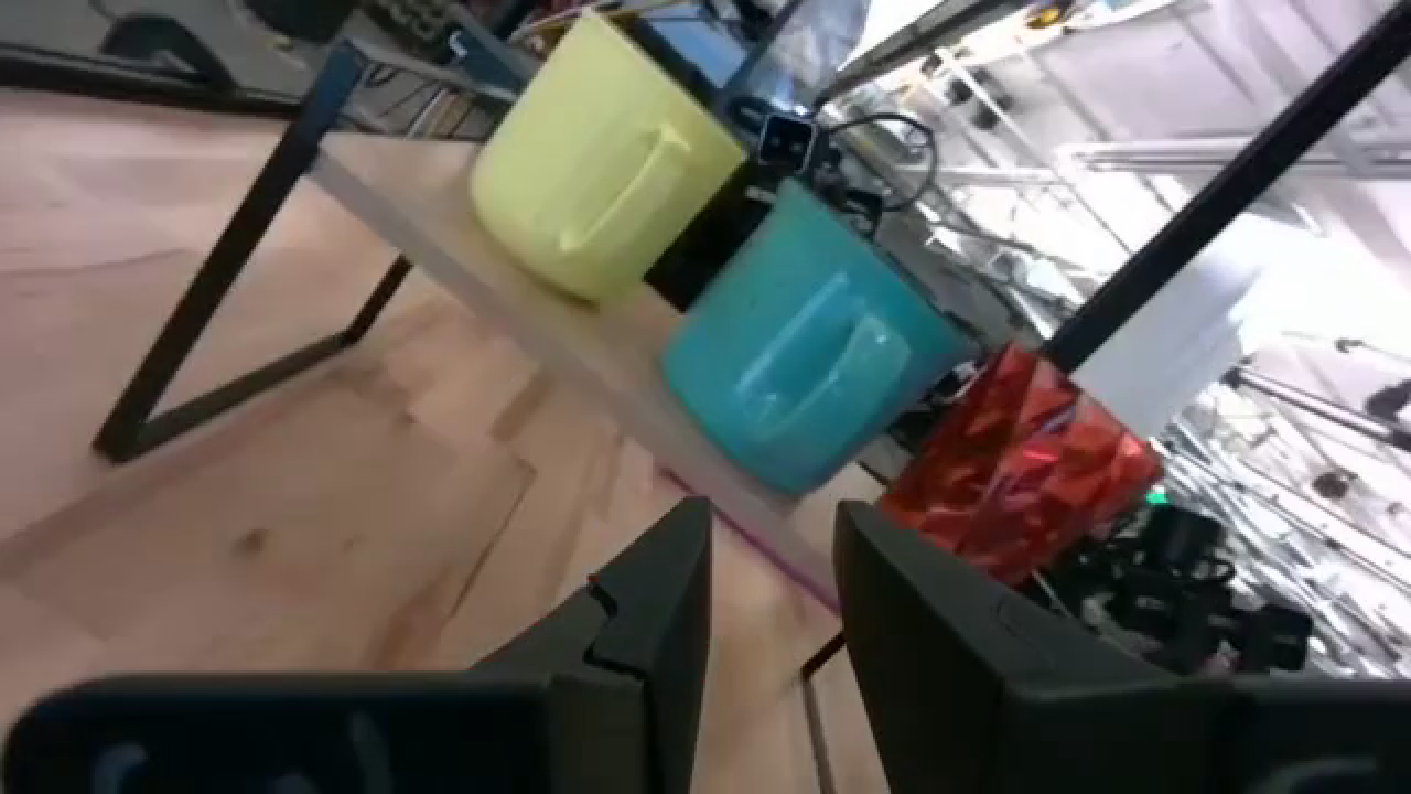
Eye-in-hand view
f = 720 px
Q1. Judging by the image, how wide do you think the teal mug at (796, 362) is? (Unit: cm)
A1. 10.5 cm, roughly.

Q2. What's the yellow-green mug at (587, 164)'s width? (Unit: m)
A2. 0.098 m

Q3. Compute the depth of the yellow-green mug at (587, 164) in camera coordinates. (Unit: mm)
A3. 275 mm from the camera.

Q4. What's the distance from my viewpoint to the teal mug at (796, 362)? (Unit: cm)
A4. About 28.9 cm from the camera.

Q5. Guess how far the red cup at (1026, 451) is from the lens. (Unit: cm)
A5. It's about 30.5 cm away.

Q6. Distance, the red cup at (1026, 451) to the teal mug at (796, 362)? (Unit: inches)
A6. Close to 4.3 in.

